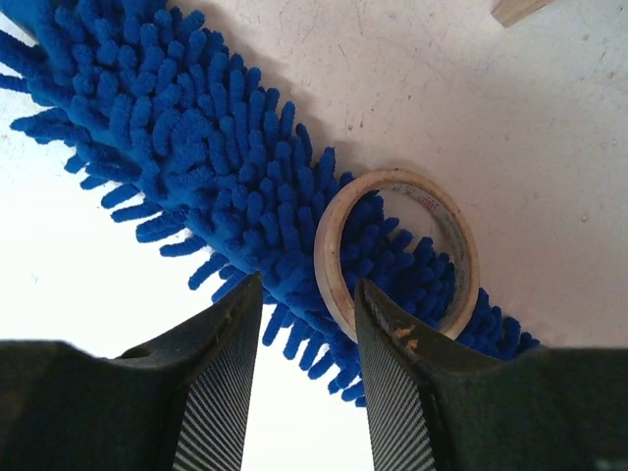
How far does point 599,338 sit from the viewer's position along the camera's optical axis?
0.788 ft

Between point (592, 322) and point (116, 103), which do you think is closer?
point (116, 103)

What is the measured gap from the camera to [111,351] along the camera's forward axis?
217 mm

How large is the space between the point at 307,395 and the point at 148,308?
0.346 ft

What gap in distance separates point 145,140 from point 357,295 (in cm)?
10.6

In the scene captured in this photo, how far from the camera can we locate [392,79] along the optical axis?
0.654 ft

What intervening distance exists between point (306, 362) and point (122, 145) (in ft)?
0.444

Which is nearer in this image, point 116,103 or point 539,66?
point 116,103

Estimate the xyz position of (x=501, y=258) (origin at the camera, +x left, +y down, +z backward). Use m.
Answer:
(-0.110, 0.011, -0.224)

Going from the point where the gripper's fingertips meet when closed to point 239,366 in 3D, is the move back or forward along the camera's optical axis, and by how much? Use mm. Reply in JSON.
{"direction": "back", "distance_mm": 47}

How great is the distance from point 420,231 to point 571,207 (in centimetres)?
9.0

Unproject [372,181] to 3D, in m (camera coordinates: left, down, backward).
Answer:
(-0.028, -0.028, -0.185)

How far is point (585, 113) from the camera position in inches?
8.31

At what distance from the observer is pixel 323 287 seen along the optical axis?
16.9 centimetres

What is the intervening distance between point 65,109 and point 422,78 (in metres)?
0.167

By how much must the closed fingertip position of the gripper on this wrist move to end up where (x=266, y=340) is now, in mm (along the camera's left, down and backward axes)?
(21, 33, -42)

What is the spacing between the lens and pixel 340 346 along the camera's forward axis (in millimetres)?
186

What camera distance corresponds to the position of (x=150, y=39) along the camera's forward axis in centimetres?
15.2

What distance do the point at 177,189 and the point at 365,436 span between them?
0.186 m

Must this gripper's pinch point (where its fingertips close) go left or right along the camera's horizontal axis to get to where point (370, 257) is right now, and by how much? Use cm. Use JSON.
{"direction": "right", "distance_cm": 2.8}

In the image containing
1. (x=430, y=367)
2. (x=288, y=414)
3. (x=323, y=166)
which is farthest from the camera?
(x=288, y=414)

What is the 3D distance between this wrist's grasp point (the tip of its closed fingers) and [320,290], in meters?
0.024

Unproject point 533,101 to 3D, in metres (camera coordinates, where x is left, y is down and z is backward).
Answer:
(-0.119, -0.074, -0.207)

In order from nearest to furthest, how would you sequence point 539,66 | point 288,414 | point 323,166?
point 323,166
point 539,66
point 288,414

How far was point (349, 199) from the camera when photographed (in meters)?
0.178

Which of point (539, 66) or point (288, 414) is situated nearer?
point (539, 66)

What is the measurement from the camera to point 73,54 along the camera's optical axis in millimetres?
150
